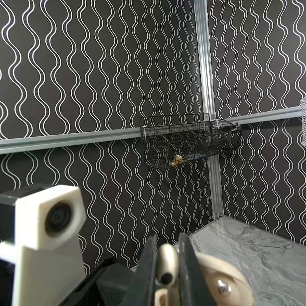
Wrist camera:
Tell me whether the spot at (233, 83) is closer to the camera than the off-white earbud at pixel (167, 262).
No
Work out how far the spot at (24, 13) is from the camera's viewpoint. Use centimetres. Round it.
43 centimetres
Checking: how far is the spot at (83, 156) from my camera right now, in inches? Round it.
20 inches
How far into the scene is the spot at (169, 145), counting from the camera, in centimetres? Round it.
67 centimetres
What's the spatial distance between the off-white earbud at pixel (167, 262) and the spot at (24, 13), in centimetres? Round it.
60 centimetres
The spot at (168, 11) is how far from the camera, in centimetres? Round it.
65 centimetres
